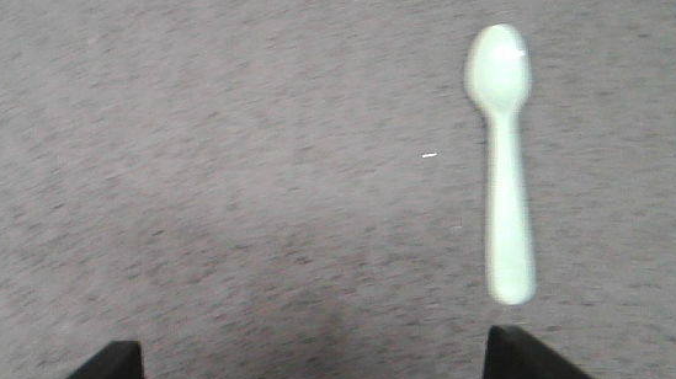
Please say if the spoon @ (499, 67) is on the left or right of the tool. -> Right.
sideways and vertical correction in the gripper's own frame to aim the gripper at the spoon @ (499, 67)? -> Right by 110 mm, then up by 25 mm.
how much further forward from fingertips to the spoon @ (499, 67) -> 252 mm.
